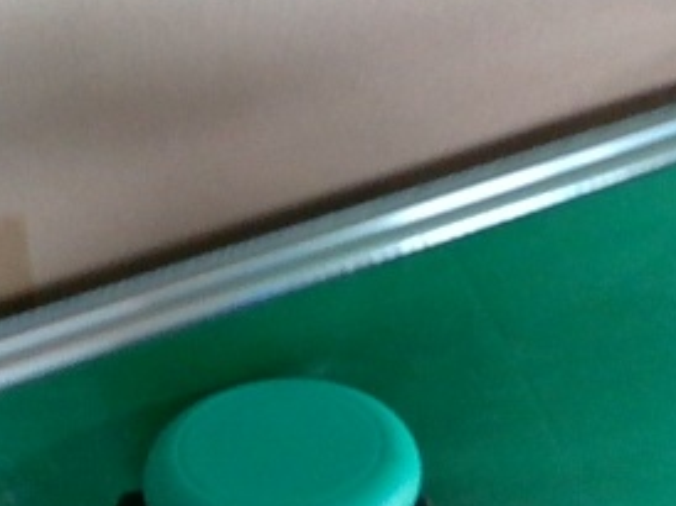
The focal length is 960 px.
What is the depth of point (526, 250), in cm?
15.6
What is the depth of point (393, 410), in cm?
16.0
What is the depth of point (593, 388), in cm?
16.5
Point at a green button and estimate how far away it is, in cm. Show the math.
Pixel: (277, 475)
Endpoints: (144, 478), (420, 478)
Apparent size = 420 - 144 = 276 px
Physical size ≈ 3.9 cm
Distance from the camera = focal length × physical size / apparent size = 960 × 3.9 / 276 = 13.6 cm
